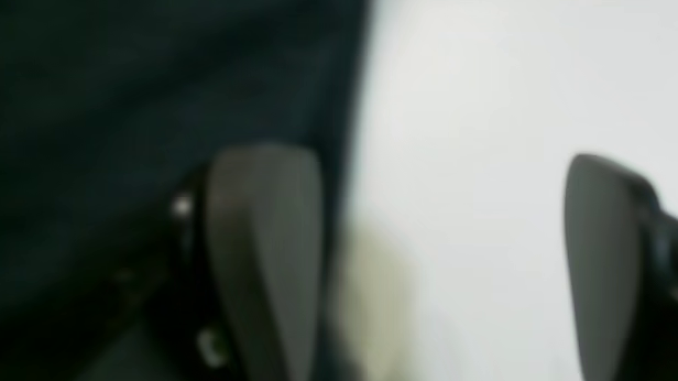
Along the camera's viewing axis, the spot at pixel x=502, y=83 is 0.175 m out.
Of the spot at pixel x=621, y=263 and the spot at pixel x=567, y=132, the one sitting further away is the spot at pixel x=567, y=132.
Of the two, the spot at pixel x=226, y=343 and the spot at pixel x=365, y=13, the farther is the spot at pixel x=365, y=13.
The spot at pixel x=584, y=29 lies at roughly 0.174 m from the camera.
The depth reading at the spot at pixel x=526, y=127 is 0.169 m.
